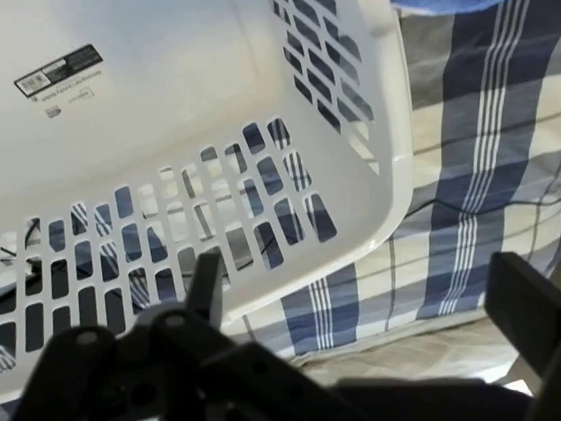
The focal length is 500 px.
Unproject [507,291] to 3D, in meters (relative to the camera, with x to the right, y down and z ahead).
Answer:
(0.067, 0.024, 0.150)

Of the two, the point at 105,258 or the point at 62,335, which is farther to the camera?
the point at 105,258

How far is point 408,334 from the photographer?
135.3 cm

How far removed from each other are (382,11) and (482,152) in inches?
23.70

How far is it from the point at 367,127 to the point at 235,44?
0.236 metres

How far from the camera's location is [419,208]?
927 millimetres

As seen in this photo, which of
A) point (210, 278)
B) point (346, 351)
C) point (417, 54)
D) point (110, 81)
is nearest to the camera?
point (210, 278)

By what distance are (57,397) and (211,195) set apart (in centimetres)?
56.9

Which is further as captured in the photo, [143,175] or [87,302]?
[143,175]

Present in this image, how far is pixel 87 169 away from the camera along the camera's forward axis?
0.671 metres

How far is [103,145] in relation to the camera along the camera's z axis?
2.128 ft

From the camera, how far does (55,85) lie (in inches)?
22.51

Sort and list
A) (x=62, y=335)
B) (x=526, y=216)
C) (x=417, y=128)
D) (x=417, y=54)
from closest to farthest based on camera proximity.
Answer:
(x=62, y=335)
(x=417, y=54)
(x=417, y=128)
(x=526, y=216)

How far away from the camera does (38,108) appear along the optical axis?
0.586 meters

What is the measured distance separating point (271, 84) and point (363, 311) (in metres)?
0.689

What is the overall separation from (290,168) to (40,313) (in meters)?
0.363

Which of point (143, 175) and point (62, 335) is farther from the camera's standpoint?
point (143, 175)

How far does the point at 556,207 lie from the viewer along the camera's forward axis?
1.070 m

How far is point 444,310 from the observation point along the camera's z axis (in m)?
1.285

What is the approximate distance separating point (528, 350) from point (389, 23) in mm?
259

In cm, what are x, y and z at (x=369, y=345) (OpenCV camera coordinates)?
(23.5, 36.0, 133.5)

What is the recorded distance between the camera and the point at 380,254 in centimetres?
101.1

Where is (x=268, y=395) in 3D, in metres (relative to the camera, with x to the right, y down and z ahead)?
(-0.002, 0.031, 0.084)
